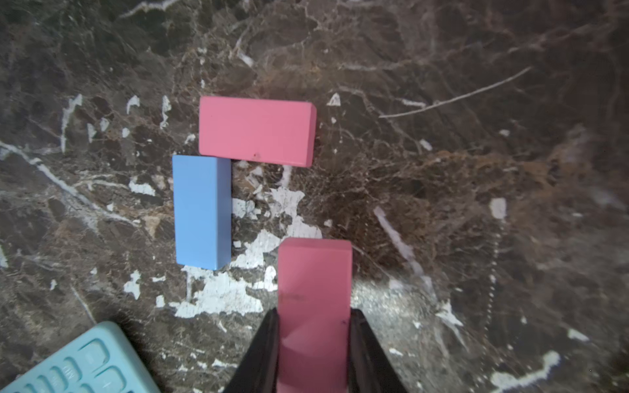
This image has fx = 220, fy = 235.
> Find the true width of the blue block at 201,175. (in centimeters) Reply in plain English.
3.1 cm, roughly.
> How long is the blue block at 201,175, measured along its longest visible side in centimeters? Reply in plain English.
I'd guess 5.9 cm.
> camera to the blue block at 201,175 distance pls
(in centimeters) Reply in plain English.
Around 12.0 cm.
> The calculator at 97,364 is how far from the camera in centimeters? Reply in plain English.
15.7 cm, roughly.
